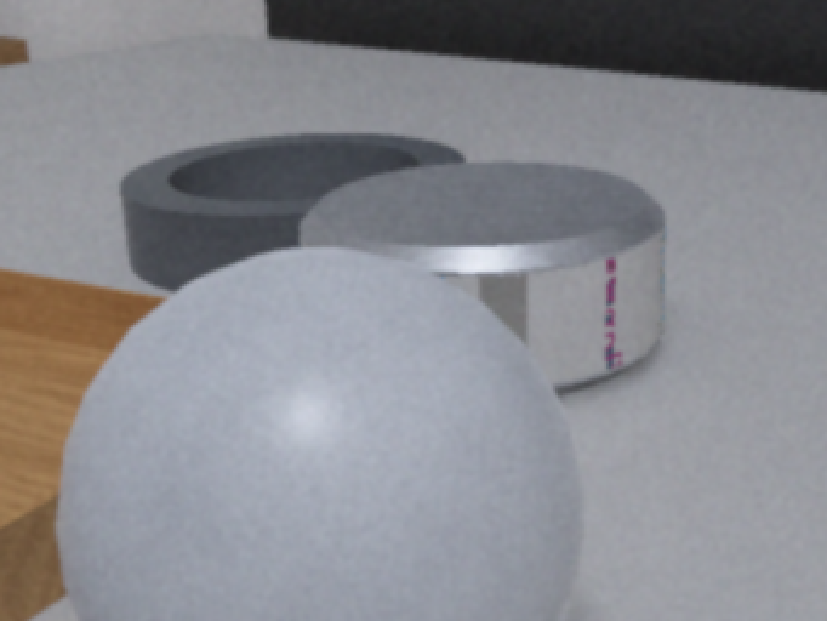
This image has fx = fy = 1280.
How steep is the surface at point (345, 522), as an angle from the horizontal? Approx. 63 degrees
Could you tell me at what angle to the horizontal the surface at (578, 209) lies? Approx. 0 degrees
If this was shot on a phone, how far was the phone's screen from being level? Approx. 70 degrees
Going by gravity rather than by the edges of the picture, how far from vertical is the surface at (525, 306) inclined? Approx. 0 degrees
